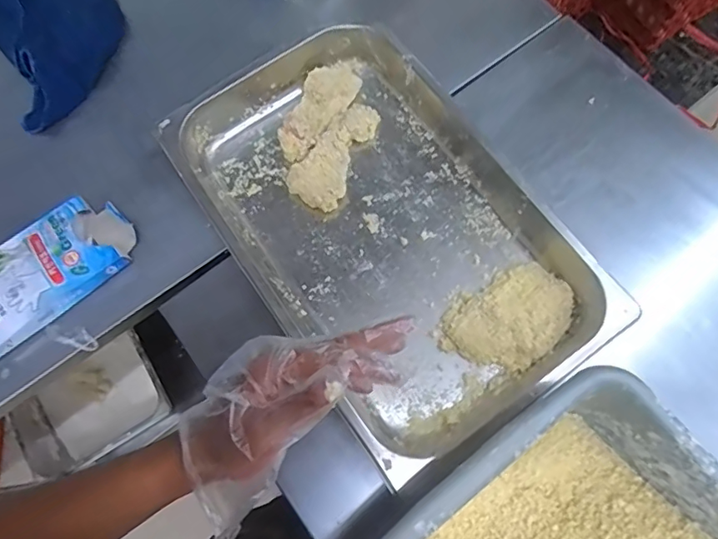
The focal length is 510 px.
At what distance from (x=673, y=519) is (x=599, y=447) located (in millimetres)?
82

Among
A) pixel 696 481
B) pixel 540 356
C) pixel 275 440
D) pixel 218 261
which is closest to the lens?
pixel 275 440

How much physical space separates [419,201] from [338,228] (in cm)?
11.2

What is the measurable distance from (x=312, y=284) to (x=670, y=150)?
0.510 meters

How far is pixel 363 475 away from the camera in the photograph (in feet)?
1.775

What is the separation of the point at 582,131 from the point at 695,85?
1245 millimetres

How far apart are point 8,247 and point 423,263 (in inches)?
20.23

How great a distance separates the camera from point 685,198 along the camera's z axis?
2.162 ft

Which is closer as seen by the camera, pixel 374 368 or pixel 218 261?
pixel 374 368

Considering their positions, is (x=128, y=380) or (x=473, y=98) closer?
(x=473, y=98)

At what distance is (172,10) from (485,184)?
72.8cm

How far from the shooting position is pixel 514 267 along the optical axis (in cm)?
61.3

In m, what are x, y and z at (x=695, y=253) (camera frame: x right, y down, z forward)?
(0.437, -0.021, 0.656)

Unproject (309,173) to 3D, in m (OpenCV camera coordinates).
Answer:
(-0.063, -0.122, 0.647)

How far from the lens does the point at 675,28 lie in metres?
1.575

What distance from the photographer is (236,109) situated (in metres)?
0.669

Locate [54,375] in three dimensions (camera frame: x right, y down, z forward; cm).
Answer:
(-36.9, 12.8, 61.1)

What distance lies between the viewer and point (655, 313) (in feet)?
2.205

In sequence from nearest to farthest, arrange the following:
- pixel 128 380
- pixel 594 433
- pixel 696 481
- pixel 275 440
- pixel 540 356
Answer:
1. pixel 275 440
2. pixel 696 481
3. pixel 594 433
4. pixel 540 356
5. pixel 128 380

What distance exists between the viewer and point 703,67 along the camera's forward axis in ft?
5.195

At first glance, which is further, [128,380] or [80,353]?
[128,380]

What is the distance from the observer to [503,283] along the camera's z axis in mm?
604

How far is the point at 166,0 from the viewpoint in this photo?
37.54 inches
